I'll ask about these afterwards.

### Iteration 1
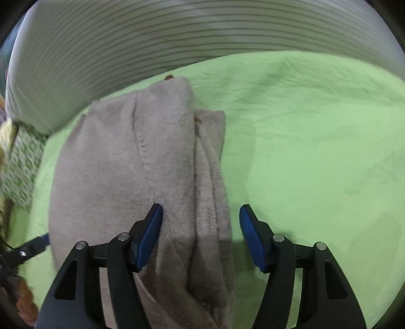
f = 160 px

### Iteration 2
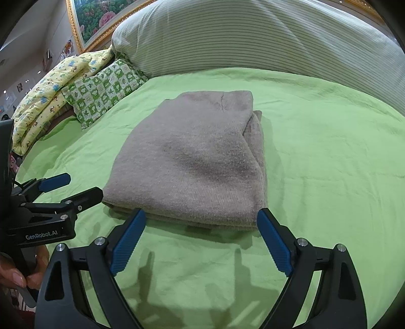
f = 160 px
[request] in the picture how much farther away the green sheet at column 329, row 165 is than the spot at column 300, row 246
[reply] 4.6 inches
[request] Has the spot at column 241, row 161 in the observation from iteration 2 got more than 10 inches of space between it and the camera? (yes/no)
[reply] no
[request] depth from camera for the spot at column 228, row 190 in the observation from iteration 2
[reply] 5.9 inches
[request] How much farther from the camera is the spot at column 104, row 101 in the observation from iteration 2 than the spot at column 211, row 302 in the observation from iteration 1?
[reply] 15.0 inches
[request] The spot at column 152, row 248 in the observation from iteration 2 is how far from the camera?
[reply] 6.4 inches
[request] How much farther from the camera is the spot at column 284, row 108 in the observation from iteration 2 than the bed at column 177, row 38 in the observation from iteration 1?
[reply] 6.2 inches
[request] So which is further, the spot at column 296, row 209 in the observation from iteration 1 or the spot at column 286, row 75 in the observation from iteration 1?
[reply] the spot at column 286, row 75 in the observation from iteration 1
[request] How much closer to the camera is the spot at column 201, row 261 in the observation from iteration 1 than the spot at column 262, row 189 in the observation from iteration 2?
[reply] 2.0 inches
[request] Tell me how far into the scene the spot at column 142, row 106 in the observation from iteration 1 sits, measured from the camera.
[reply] 5.4 inches
